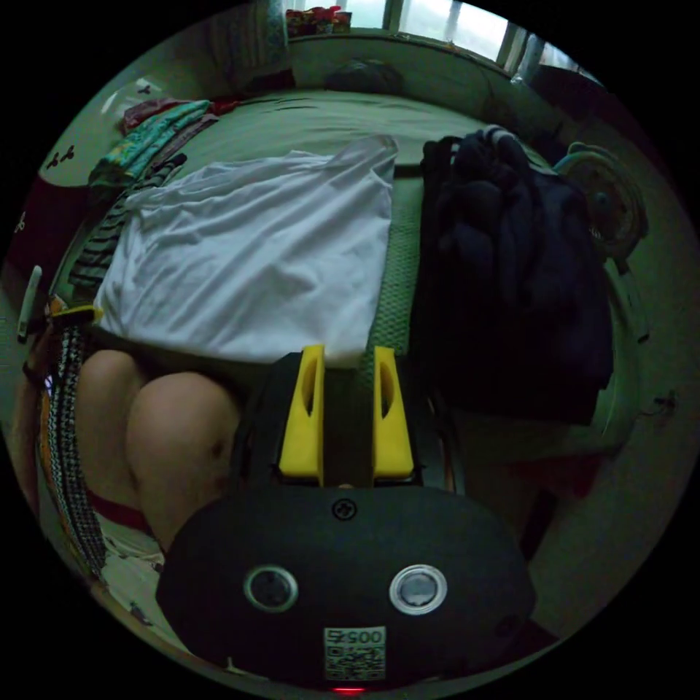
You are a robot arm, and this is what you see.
t-shirt position in the image: (255, 255)
